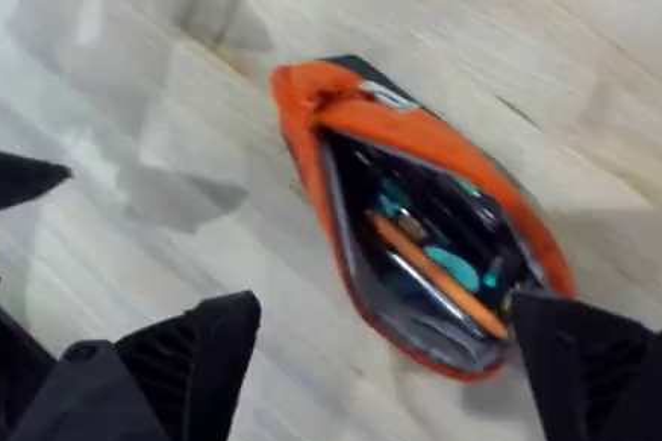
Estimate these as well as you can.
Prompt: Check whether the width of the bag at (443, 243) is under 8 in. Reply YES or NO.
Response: YES.

